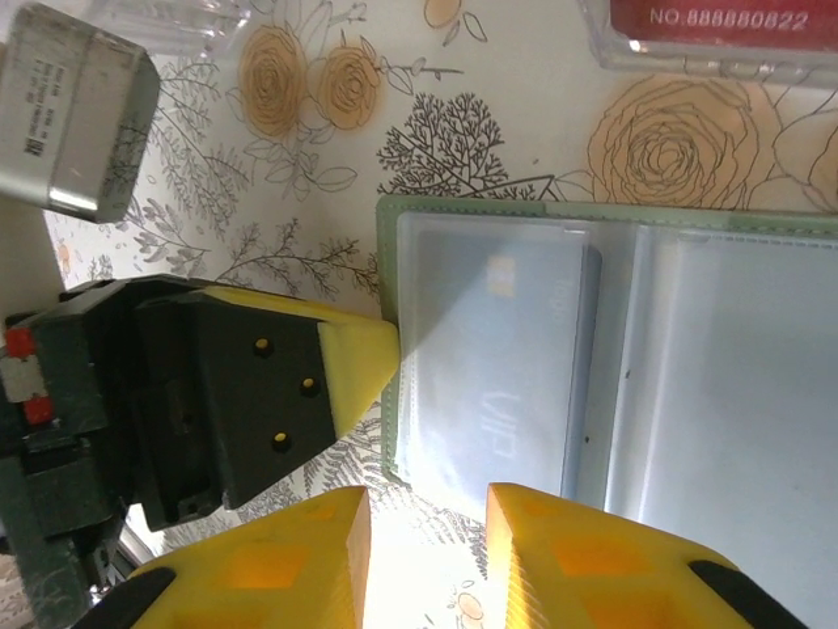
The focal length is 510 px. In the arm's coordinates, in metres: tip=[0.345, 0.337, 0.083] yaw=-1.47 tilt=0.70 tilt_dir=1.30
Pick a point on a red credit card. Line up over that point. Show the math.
Red credit card: pixel (804, 25)
Going straight down, the gripper lands at: (560, 408)
Gap right in the picture: about 0.045 m
Gap up in the picture: about 0.084 m
Picture right, in the arm's axes = (cos(yaw), sin(yaw)) = (cos(-1.47), sin(-1.47)) = (0.101, -0.995)
Picture up, in the arm's axes = (-sin(yaw), cos(yaw)) = (0.995, 0.101)
Move = gap right * picture right + gap up * picture up = 0.045 * (0.101, -0.995) + 0.084 * (0.995, 0.101) = (0.088, -0.036) m
Target = tip + move = (0.345, 0.337) + (0.088, -0.036) = (0.433, 0.301) m
Distance to move = sqrt(0.088^2 + (-0.036)^2) = 0.095 m
Lined up before the move (within 0.02 m)? 0.095 >= 0.02, so no
